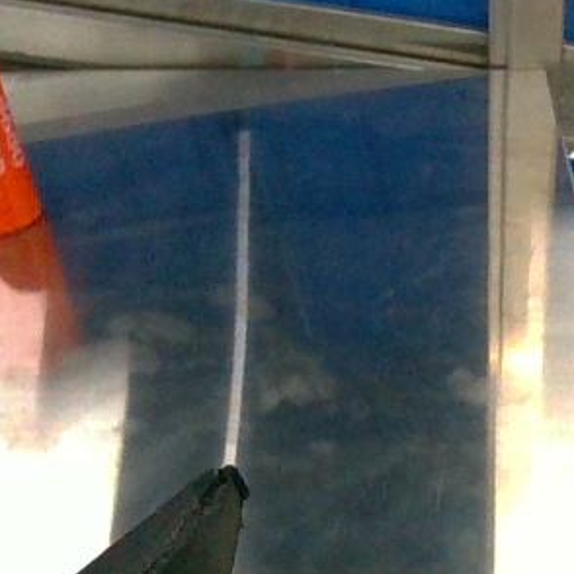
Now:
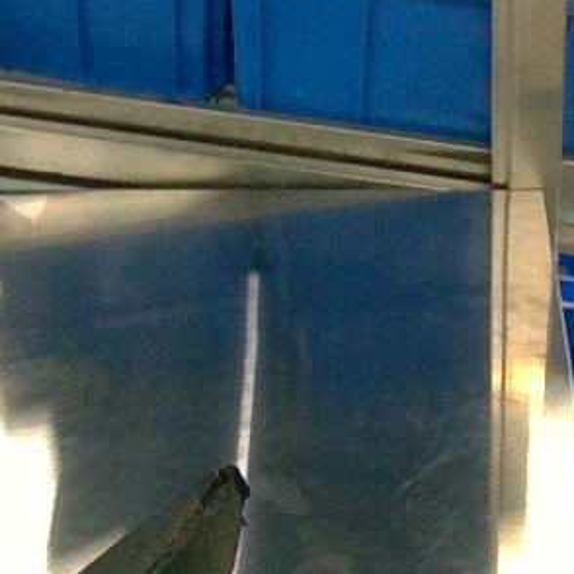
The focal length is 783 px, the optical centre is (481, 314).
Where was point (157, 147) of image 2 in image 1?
[128, 23]
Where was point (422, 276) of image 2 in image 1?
[412, 134]
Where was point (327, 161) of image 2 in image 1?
[312, 44]
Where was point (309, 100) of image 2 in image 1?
out of view
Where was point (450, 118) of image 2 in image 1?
out of view
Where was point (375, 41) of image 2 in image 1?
out of view
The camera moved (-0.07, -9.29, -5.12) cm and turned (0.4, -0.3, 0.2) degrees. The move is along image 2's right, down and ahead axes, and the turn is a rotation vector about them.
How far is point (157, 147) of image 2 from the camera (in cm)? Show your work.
In image 1: (128, 23)
Lens distortion: small
Without the rotation = (128, 23) rotated by (-0.4, 0.3, -0.2) degrees = (133, 31)
Disparity in y = 31 - 147 = -116 px
Pixels from centre = 31 - 314 = -283 px
Depth = (focal length · move down - pixels from centre · move ahead) / disparity = (783 · (-9.29) - (-283) · (-5.12)) / (-116) = (-7274.07 - 1448.96) / (-116) = -8723.03 / (-116) = 75.2 cm
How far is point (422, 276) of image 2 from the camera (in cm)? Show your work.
In image 1: (412, 134)
Lens distortion: small
Without the rotation = (412, 134) rotated by (-0.4, 0.3, -0.2) degrees = (416, 140)
Disparity in y = 140 - 276 = -136 px
Pixels from centre = 140 - 314 = -174 px
Depth = (focal length · move down - pixels from centre · move ahead) / disparity = (783 · (-9.29) - (-174) · (-5.12)) / (-136) = (-7274.07 - 890.88) / (-136) = -8164.95 / (-136) = 60.0 cm
